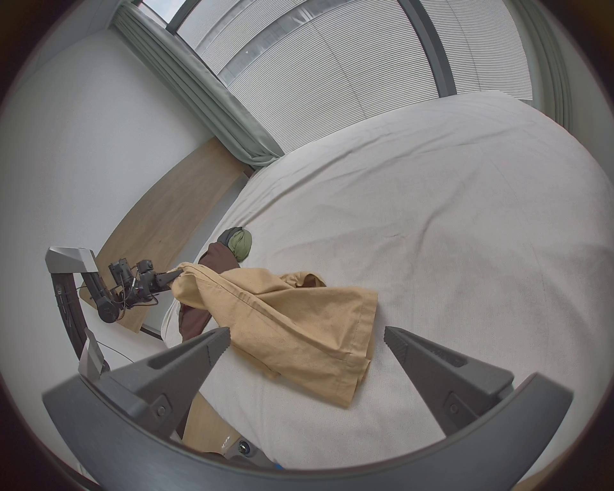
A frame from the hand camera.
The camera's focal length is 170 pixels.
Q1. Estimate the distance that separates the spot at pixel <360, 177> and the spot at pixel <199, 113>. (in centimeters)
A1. About 135.5cm apart.

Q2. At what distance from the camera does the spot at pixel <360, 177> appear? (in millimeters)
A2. It's about 479mm away.

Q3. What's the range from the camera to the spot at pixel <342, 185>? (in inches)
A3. Estimated at 19.9in.

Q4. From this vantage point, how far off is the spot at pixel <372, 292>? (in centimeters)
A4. That's 22.8cm.

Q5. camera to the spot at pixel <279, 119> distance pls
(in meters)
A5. 1.063m or so.

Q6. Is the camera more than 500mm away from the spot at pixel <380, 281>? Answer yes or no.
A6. No.

